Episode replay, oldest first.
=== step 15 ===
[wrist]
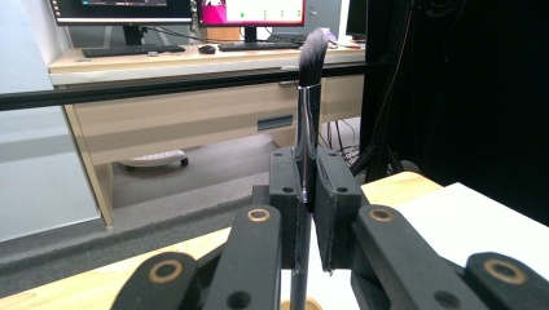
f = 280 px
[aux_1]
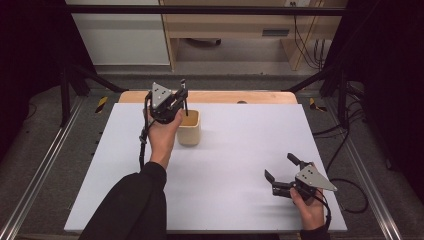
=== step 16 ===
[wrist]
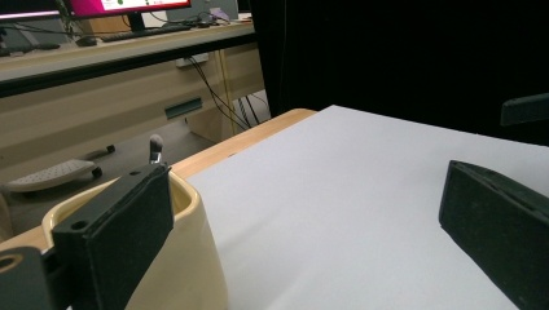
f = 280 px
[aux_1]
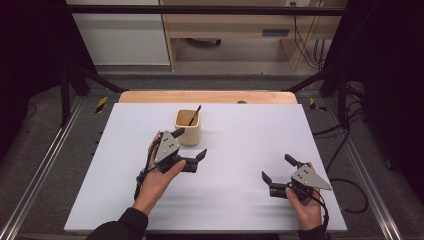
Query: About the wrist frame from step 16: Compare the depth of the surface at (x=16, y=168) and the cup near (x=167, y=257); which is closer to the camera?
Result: cup near (x=167, y=257)
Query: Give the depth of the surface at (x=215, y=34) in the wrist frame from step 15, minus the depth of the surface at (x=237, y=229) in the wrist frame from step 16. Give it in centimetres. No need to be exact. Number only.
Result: 143
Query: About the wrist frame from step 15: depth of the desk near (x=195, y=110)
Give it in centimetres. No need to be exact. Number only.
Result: 131
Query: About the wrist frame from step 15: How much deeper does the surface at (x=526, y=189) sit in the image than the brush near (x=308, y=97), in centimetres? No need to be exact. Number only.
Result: 96
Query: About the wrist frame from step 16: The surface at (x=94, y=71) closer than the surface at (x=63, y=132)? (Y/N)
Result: Y
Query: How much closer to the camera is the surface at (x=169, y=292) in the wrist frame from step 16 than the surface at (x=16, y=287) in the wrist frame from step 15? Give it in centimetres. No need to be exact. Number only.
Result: 87
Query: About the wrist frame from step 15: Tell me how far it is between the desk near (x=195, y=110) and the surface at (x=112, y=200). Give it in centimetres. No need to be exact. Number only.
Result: 71
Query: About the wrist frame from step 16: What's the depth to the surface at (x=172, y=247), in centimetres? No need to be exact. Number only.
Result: 16
